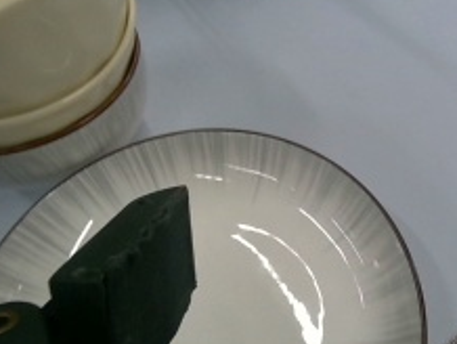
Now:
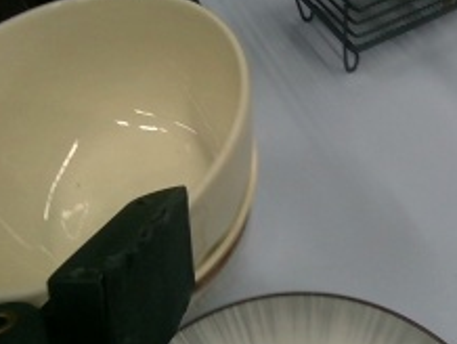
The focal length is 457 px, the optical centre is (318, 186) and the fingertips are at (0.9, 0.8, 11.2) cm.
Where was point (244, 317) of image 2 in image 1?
[142, 154]
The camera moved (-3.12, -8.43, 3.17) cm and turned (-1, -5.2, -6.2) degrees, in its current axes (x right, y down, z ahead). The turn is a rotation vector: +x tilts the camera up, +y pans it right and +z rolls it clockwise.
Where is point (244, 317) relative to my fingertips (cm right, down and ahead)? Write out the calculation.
Same point in image 1: (142, 154)
Lens distortion: small
With the camera's turn undone = (142, 154) rotated by (1, 5.2, 6.2) degrees = (193, 131)
Shift in y = 131 - 317 = -186 px
Pixels from centre = 131 - 186 = -55 px
Depth = (focal length · move down - pixels from centre · move ahead) / shift = (457 · (-8.43) - (-55) · 3.17) / (-186) = (-3852.51 - (-174.35)) / (-186) = -3678.16 / (-186) = 19.8 cm
Right of the camera = (x - centre x) · depth / focal length = (244 - 318) · 19.8 / 457 = -3.2 cm
Down from the camera = (y - centre y) · depth / focal length = (317 - 186) · 19.8 / 457 = 5.7 cm
Offset = (right, down, depth) - fingertips = (-3.2, 5.7, 19.8) - (0.9, 0.8, 11.2) = (-4.1, 4.9, 8.6) cm
Would closing now pinch that exact spot? no
